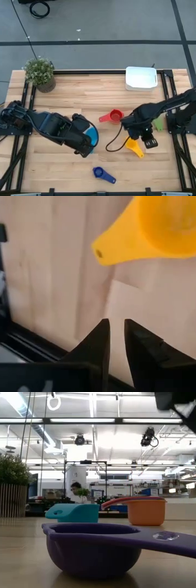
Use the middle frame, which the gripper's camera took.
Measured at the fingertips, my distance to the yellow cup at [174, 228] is 9.5 cm.
